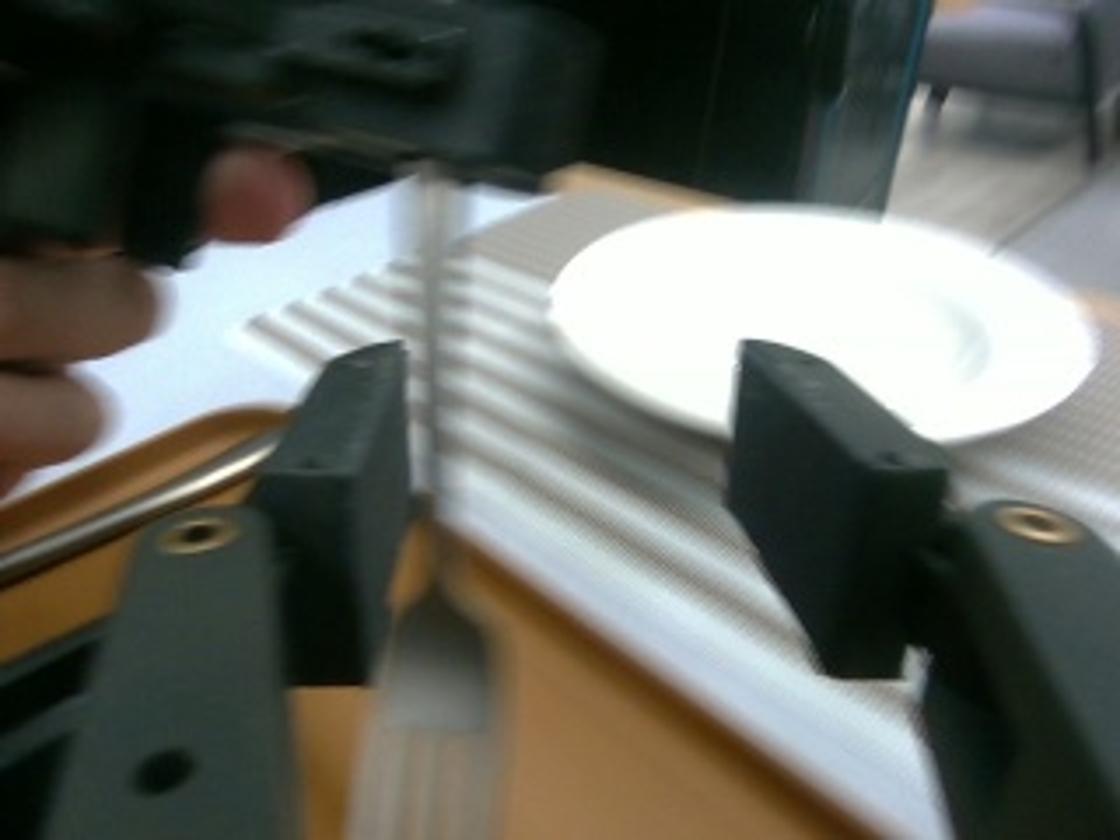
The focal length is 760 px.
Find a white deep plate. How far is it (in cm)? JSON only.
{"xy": [953, 330], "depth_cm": 32.9}
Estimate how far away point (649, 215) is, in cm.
51.2
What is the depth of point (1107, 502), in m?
0.26
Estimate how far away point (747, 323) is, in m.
0.37
